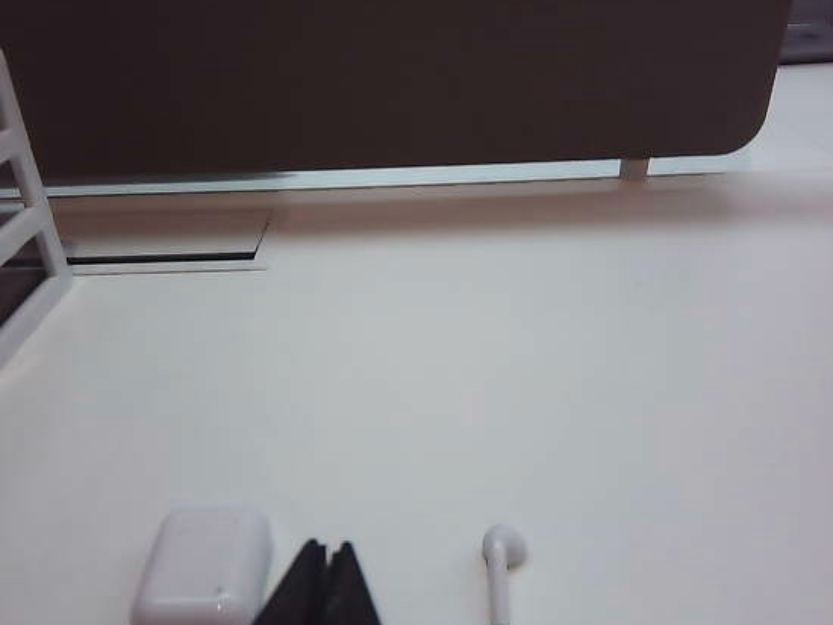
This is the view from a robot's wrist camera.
pointing at the case near [205, 574]: required horizontal and vertical move
(in centimetres)
Answer: 6.1cm to the left, 13.0cm down
For alignment with the wireless earphone near [502, 571], is a left correction of the hand required? Reply YES or NO.
Answer: NO
If we only count the gripper's forward direction, how far is the wireless earphone near [502, 571] from the fingertips? (in centimetres)
Answer: 10.9cm
In the direction the fingers point, how far is the case near [205, 574] ahead of the jaws? (in centimetres)
Answer: 9.6cm
